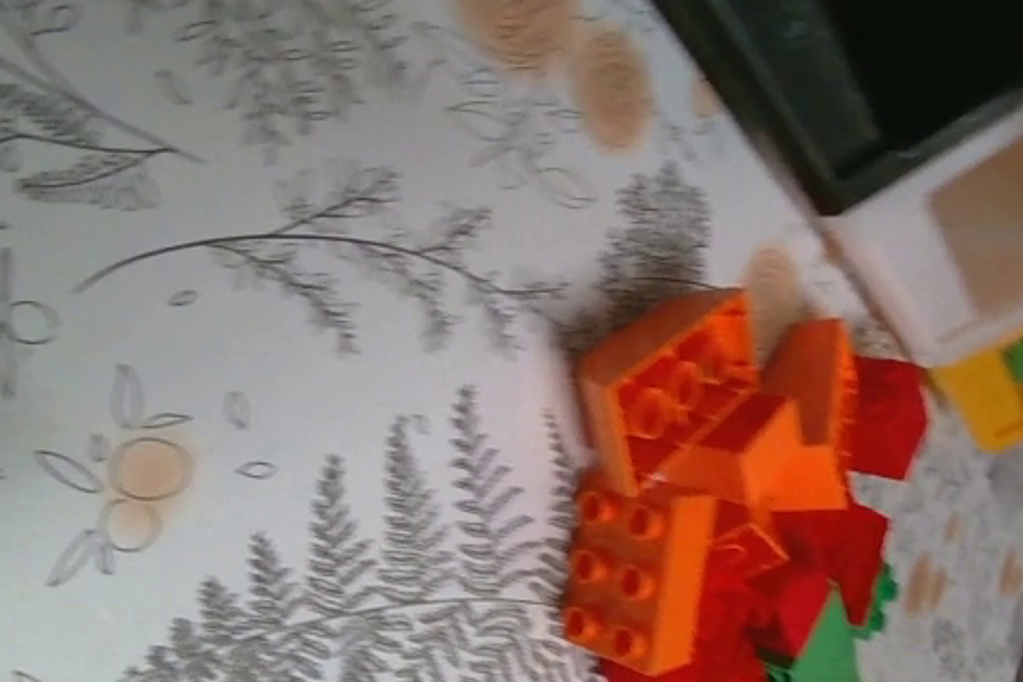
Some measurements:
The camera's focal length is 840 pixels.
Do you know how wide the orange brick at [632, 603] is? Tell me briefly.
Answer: From the image, the width of the orange brick at [632, 603] is estimated at 35 millimeters.
